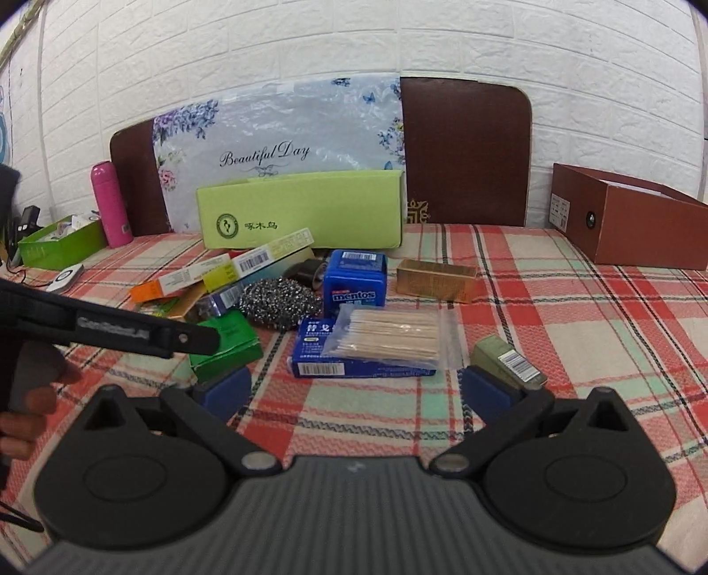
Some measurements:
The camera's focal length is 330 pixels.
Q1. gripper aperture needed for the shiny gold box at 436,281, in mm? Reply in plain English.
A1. The real-world width of the shiny gold box at 436,281 is close to 37 mm.

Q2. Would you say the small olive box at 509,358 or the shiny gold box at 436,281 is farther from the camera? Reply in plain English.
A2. Ranking the small olive box at 509,358 and the shiny gold box at 436,281 by depth, the farther comes out as the shiny gold box.

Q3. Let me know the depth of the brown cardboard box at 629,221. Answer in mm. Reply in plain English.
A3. The depth of the brown cardboard box at 629,221 is 315 mm.

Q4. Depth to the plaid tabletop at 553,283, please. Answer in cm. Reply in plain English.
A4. The z-distance from the camera to the plaid tabletop at 553,283 is 33.1 cm.

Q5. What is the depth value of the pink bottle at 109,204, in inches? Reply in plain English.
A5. From the lens, the pink bottle at 109,204 is about 21.5 in away.

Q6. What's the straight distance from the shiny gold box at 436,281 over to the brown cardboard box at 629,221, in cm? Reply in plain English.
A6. The vector from the shiny gold box at 436,281 to the brown cardboard box at 629,221 has a length of 28.9 cm.

